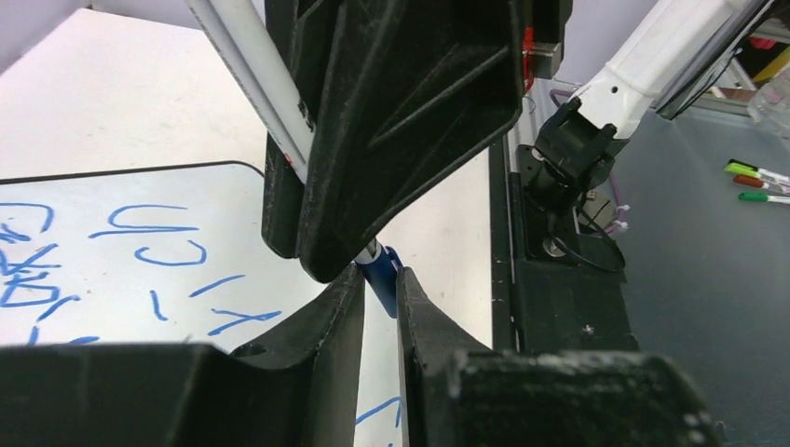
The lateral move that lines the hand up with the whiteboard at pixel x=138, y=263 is seven inches to the left.
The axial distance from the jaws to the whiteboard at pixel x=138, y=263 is three inches.
